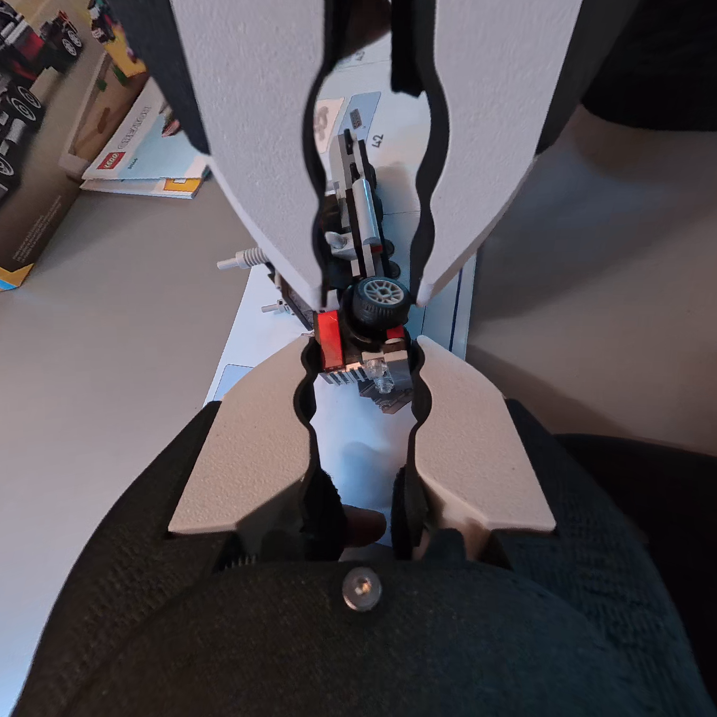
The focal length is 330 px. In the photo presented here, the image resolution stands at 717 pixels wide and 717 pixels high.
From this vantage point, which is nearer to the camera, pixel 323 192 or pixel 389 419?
pixel 323 192

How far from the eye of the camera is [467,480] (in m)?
0.069

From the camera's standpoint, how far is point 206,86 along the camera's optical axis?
65 mm

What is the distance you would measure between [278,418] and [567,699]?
0.071 m

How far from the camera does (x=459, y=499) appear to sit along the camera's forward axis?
65mm

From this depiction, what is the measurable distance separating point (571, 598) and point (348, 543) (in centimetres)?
7.1

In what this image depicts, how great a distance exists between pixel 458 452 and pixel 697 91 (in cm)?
20.3

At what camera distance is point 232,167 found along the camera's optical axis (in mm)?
76

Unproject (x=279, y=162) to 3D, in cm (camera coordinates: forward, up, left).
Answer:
(7.5, 4.4, 1.8)

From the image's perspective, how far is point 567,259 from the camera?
148 millimetres

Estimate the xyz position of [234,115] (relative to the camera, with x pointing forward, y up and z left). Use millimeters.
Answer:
(69, 50, 25)

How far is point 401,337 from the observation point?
116 mm

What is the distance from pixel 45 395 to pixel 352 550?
0.215 metres

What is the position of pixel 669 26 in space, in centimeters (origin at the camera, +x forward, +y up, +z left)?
(15.3, 15.6, -14.7)

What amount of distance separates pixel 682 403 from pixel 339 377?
0.127m

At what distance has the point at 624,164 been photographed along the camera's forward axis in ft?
0.514

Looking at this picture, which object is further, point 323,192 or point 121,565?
point 323,192

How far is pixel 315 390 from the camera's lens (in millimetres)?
159

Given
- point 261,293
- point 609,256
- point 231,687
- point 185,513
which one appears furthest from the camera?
point 261,293

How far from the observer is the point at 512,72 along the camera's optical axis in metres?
0.065

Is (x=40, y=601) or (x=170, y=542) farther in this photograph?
(x=40, y=601)

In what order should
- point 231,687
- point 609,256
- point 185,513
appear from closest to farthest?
1. point 231,687
2. point 185,513
3. point 609,256

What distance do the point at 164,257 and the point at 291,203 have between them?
185 millimetres
